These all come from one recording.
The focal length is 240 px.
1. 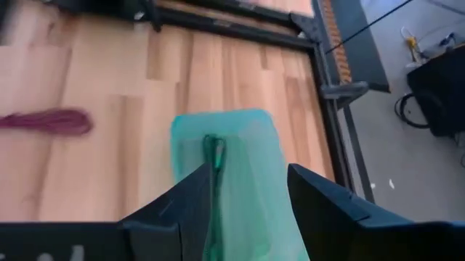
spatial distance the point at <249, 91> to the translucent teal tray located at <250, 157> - 109 mm
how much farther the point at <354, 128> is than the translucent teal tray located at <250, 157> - 1291 mm
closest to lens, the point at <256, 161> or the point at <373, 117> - the point at <256, 161>
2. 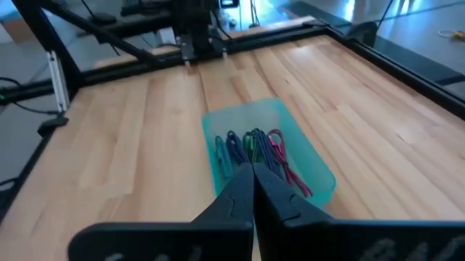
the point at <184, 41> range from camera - 720 mm
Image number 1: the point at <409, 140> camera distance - 1786 mm
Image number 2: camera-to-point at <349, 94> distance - 458 mm
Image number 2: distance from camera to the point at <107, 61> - 729 mm
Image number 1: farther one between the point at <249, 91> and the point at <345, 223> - the point at <249, 91>
